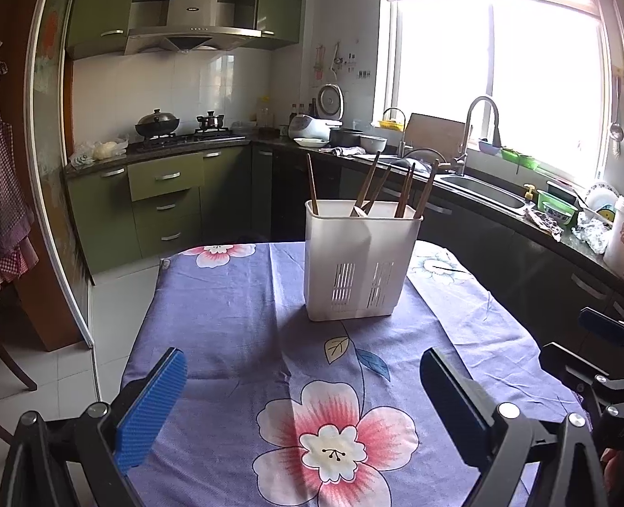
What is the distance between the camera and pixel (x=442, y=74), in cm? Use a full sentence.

Pixel (x=442, y=74) is at a depth of 134.3 cm.

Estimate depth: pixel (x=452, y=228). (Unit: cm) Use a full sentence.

From where the picture was taken, pixel (x=452, y=228) is about 90.6 cm away.

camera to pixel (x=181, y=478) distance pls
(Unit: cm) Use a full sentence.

The camera is separated from pixel (x=181, y=478) by 17.5 cm.

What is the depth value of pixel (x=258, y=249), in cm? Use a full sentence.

From the lens, pixel (x=258, y=249) is about 56.9 cm away.

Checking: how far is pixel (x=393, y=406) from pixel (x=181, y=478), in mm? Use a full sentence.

The segment joining pixel (x=393, y=406) and pixel (x=181, y=478) has a length of 232 mm.

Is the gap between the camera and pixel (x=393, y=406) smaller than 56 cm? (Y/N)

Y.

